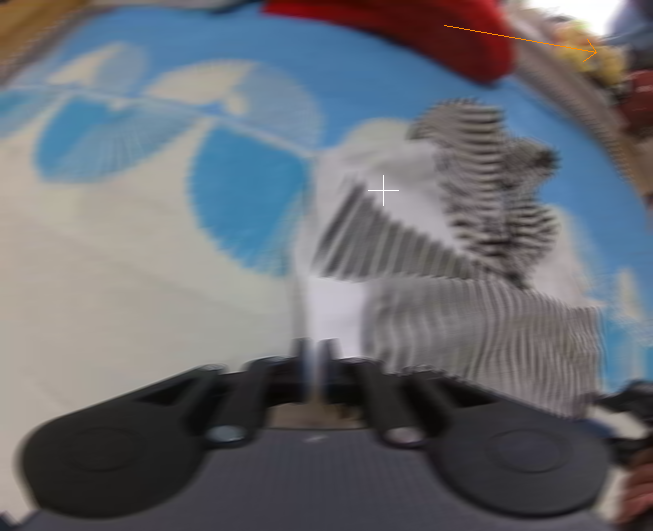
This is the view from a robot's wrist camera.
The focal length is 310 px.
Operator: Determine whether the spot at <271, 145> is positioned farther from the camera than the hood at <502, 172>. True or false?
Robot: false
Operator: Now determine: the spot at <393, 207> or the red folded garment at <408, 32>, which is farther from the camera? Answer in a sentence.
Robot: My answer is the red folded garment at <408, 32>.
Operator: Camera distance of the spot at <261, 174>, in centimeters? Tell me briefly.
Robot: Approximately 30.7 centimetres.
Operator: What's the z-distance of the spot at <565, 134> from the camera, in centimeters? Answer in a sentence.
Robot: It's 58.1 centimetres away.
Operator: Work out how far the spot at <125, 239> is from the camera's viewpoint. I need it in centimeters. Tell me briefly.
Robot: Roughly 24.7 centimetres from the viewpoint.
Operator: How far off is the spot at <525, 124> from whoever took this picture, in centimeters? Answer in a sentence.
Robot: It's about 52.0 centimetres away.
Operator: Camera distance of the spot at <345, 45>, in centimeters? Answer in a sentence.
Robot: It's roughly 46.7 centimetres from the lens.
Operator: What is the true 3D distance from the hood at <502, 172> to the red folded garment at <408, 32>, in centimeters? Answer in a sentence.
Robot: They're about 38.1 centimetres apart.
